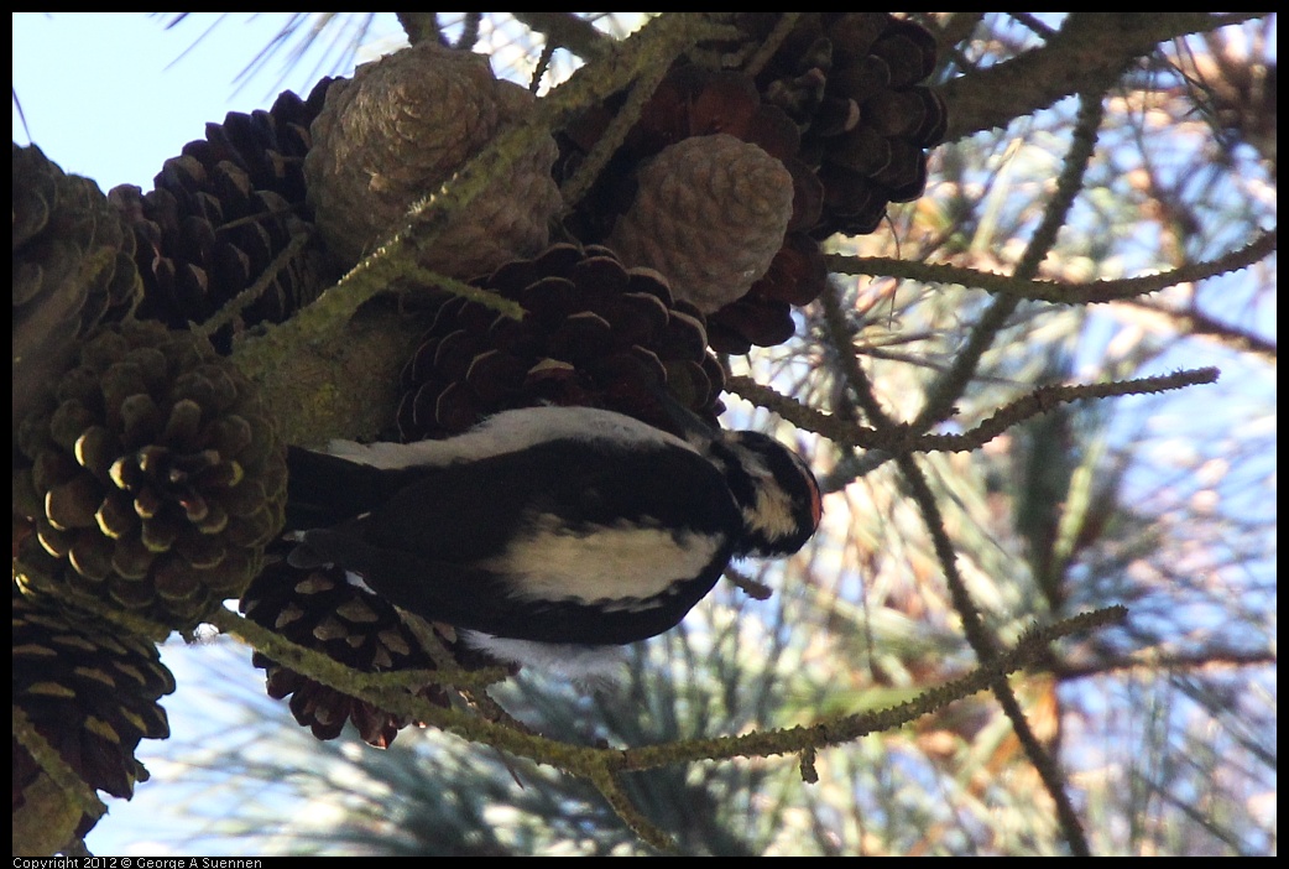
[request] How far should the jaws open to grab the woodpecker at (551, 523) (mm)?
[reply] Roughly 77 mm.
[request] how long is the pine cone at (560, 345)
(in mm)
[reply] Estimated 90 mm.
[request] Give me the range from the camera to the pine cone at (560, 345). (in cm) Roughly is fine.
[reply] That's 56 cm.
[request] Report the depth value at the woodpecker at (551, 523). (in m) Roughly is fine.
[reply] Depth: 0.57 m.
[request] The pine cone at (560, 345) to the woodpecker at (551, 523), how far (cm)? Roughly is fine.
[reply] I get 5 cm.
